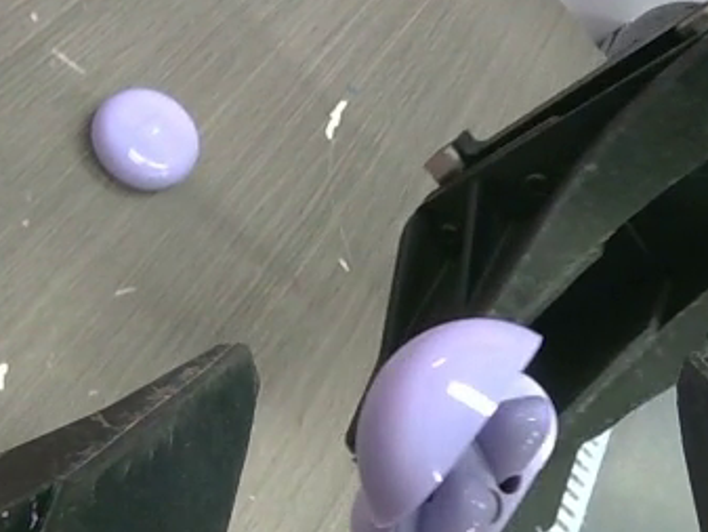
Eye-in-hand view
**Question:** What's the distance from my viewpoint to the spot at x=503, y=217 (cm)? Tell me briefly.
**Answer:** The spot at x=503, y=217 lies at roughly 20.9 centimeters from the camera.

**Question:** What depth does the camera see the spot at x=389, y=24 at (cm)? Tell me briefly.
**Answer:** The spot at x=389, y=24 appears at a camera distance of 55.0 centimeters.

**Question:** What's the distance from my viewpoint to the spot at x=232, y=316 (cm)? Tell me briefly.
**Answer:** The distance from the camera to the spot at x=232, y=316 is 42.2 centimeters.

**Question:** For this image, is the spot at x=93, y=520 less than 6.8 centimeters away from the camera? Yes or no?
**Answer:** No.

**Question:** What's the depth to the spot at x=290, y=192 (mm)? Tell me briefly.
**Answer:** Looking through the camera, the spot at x=290, y=192 is about 464 millimeters away.

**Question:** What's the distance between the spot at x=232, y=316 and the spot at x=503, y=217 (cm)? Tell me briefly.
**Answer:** The real-world distance between the spot at x=232, y=316 and the spot at x=503, y=217 is approximately 23.7 centimeters.

